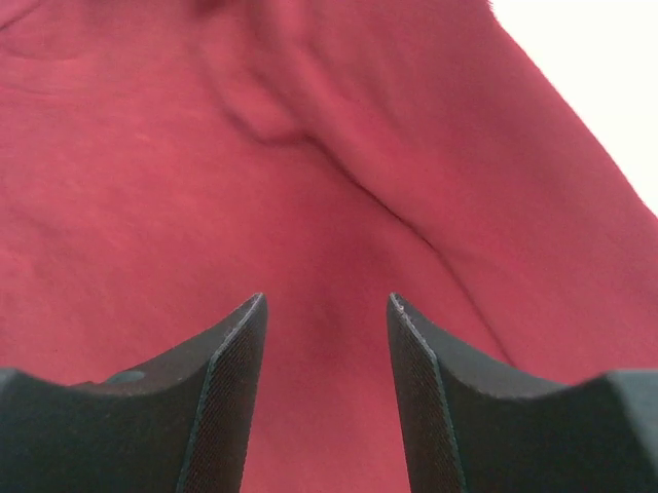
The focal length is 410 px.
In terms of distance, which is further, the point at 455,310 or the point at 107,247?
the point at 107,247

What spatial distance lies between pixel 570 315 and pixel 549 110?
10.2 cm

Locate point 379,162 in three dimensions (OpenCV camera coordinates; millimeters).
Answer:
(26, -45, 205)

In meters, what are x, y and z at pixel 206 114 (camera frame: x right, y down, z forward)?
(-0.066, -0.074, 0.217)

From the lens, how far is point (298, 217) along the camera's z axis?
0.21 meters

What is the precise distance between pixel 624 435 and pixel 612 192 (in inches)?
8.01

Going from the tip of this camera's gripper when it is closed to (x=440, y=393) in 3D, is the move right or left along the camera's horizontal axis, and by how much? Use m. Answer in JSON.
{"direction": "right", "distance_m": 0.022}

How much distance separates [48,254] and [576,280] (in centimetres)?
28.3

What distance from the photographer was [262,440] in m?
0.21

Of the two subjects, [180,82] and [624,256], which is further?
[180,82]

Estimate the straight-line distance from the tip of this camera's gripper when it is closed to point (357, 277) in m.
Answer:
0.06

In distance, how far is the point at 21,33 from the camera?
0.23 metres

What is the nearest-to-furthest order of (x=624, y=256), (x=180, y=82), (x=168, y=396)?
1. (x=168, y=396)
2. (x=624, y=256)
3. (x=180, y=82)

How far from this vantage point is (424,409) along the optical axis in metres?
0.09

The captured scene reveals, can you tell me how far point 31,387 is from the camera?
3.8 cm

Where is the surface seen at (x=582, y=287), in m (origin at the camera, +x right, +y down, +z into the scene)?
(0.125, 0.018, 0.197)

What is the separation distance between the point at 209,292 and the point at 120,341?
5.9cm

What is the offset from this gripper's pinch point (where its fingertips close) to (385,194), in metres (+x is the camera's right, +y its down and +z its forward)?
(0.030, -0.048, 0.055)

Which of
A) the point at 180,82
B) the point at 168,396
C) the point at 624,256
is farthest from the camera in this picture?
the point at 180,82

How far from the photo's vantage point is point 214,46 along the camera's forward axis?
21.6 cm

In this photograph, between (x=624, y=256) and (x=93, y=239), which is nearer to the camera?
(x=624, y=256)

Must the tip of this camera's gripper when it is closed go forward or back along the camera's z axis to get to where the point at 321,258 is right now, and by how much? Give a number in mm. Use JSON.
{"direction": "forward", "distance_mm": 61}

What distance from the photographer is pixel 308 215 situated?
0.21 metres

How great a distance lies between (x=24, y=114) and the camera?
22.8 cm

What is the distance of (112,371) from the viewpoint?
0.734 ft

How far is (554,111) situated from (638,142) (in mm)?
43

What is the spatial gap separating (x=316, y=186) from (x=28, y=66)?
18.1cm
